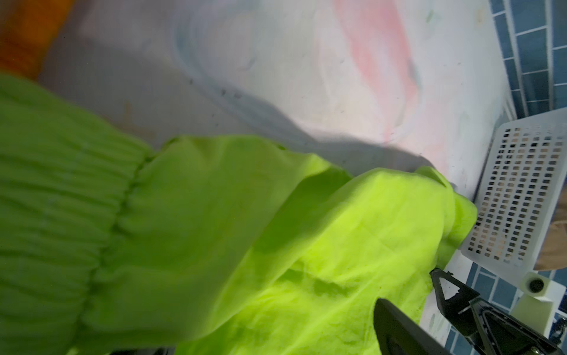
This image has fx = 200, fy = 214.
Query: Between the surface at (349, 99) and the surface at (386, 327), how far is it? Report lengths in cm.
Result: 15.9 cm
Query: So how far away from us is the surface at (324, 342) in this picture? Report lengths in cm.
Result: 19.3 cm
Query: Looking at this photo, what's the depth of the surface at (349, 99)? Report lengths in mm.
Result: 175 mm
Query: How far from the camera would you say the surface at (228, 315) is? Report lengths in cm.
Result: 10.2 cm
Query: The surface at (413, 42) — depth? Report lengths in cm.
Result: 20.9 cm
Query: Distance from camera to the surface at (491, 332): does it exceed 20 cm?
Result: yes
